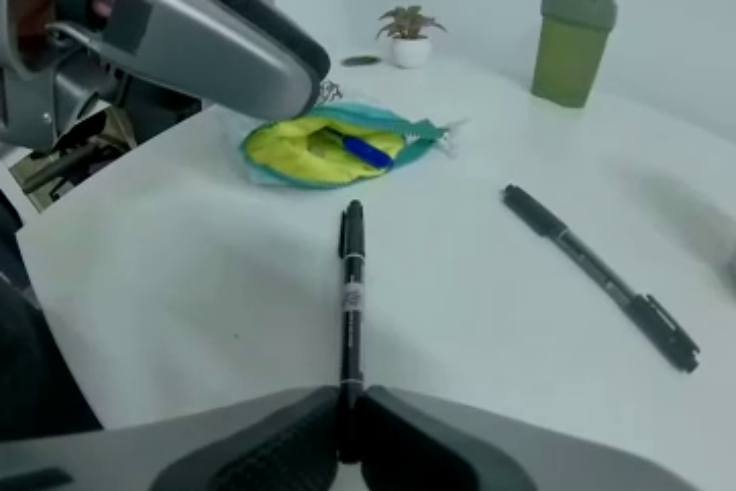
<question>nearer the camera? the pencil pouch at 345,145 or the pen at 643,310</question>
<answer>the pen</answer>
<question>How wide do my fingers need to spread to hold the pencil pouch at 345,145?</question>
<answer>6.0 cm</answer>
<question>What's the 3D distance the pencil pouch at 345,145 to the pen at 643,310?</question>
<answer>21.2 cm</answer>
